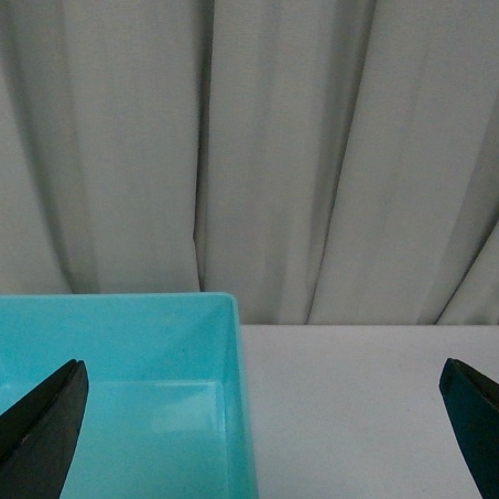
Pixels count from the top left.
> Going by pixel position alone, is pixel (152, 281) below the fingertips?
No
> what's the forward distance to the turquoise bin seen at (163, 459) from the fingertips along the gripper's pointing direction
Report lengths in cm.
16.0 centimeters
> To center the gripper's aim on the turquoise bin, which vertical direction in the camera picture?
Down
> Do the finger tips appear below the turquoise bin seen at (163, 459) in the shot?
No
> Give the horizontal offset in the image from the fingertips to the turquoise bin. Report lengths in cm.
5.4 centimeters to the left
